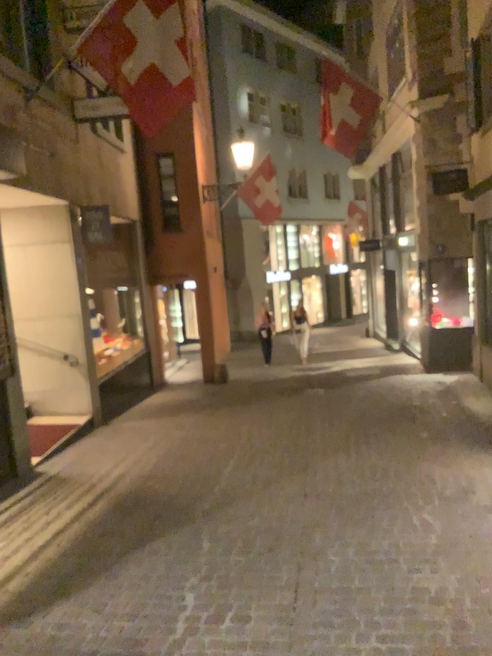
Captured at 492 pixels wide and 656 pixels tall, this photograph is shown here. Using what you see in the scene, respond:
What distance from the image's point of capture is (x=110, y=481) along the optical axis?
497 cm

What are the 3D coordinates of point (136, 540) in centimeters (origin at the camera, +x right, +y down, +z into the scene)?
(-74, 150, 377)

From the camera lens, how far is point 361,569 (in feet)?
10.4

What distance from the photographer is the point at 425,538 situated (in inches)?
138

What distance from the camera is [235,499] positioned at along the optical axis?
4.47 meters

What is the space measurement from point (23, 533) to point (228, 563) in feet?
5.32

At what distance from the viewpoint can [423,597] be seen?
2.85 metres

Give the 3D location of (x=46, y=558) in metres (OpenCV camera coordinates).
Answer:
(-1.28, 1.53, 3.57)

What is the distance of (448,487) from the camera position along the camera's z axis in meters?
4.37

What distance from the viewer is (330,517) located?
13.0 ft

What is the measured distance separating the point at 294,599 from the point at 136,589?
0.90 meters

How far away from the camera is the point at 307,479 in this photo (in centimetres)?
485

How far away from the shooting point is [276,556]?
3410 millimetres

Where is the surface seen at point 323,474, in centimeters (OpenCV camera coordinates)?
(70, 137, 495)
